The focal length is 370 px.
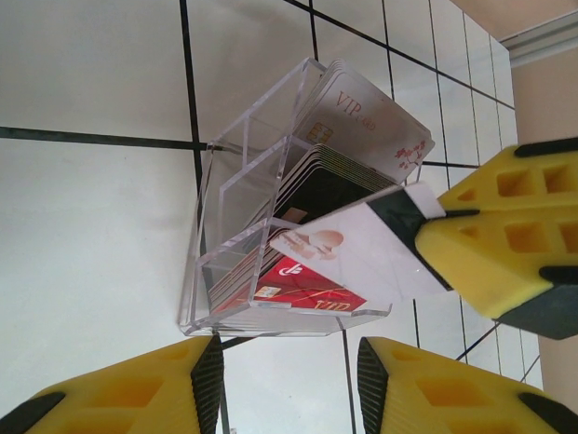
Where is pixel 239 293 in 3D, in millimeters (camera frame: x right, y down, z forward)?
(-20, 31, 150)

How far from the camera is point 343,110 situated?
0.524 ft

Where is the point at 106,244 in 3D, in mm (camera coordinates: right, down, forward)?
(-74, 11, 149)

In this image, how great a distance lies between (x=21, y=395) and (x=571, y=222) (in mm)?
186

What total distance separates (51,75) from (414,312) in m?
0.30

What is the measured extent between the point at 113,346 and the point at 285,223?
0.09m

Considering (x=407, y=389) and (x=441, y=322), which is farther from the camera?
(x=441, y=322)

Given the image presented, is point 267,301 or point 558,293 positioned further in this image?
point 267,301

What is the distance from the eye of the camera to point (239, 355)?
0.19 meters

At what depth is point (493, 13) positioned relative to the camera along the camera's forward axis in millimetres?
499

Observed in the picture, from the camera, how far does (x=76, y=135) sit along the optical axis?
0.472 ft

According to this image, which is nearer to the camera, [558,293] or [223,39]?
[558,293]

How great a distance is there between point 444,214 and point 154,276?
0.12 m

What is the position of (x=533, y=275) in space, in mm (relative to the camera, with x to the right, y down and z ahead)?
(69, 16, 103)

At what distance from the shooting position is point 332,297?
0.17 metres

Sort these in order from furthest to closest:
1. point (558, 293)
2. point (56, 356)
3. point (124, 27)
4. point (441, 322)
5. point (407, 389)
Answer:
point (441, 322) → point (124, 27) → point (56, 356) → point (558, 293) → point (407, 389)

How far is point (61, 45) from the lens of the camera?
14.3 cm

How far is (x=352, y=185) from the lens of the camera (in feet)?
0.53

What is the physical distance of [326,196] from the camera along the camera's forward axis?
158mm

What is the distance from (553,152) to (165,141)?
153 mm

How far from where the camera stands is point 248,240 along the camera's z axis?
151mm

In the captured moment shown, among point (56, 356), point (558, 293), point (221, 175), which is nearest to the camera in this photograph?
point (558, 293)

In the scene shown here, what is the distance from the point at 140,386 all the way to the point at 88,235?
0.303 ft
